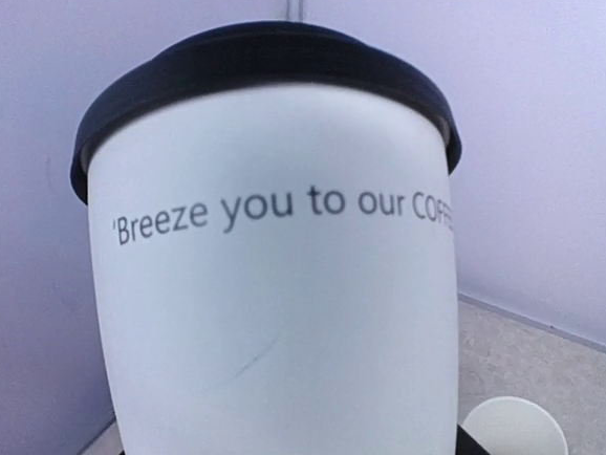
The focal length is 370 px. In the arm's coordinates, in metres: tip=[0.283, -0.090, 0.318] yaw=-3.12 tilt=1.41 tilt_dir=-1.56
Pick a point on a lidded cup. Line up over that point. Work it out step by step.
Lidded cup: pixel (274, 329)
Where the gripper would land: (300, 429)
Offset right in the picture ~ -0.007 m
Offset up in the picture ~ -0.014 m (measured in the arm's xy plane; from this camera angle, the point appears above the landing spot)
Picture right, in the arm's axes = (cos(yaw), sin(yaw)) = (cos(-3.12), sin(-3.12)) = (-1.000, -0.022)
Picture up, in the arm's axes = (-sin(yaw), cos(yaw)) = (0.022, -1.000)
Move = offset right * picture right + offset up * picture up = -0.007 * (-1.000, -0.022) + (-0.014) * (0.022, -1.000) = (0.007, 0.014) m
Target = tip + move = (0.283, -0.090) + (0.007, 0.014) = (0.290, -0.076) m
Length of the move = sqrt(0.007**2 + 0.014**2) = 0.016 m
Lined up to begin with (within 0.02 m)? 0.016 < 0.02, so yes
